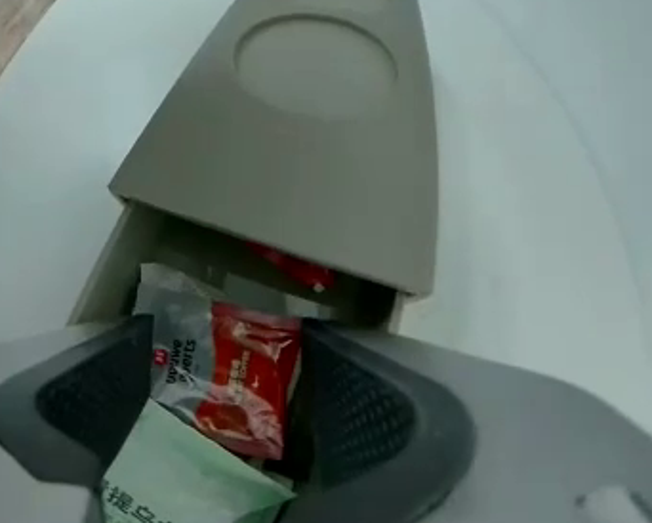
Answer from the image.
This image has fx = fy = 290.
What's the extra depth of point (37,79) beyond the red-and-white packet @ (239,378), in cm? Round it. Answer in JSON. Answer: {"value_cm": 3}
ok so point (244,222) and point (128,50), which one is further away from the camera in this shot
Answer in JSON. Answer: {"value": "point (128,50)"}
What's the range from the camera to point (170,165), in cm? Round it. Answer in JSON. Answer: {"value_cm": 10}
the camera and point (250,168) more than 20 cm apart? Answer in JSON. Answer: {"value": false}
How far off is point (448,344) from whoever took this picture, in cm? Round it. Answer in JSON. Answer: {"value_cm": 18}
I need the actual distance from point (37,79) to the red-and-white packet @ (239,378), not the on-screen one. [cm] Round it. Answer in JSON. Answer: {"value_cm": 33}
